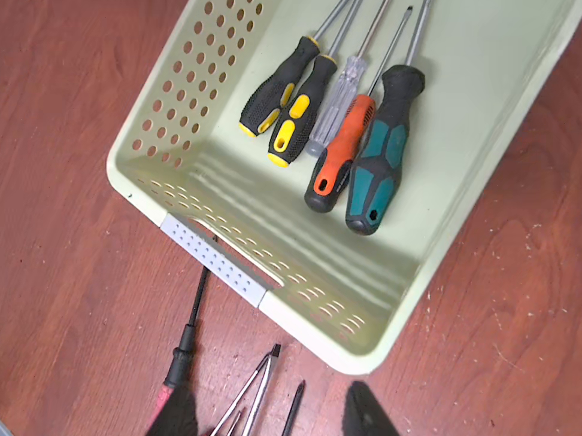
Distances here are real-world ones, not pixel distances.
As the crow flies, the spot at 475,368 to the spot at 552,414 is 4.3 cm.
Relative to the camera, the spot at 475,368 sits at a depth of 25.8 cm.
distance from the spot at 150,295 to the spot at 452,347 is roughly 23.6 cm
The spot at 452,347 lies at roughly 26.3 cm from the camera.
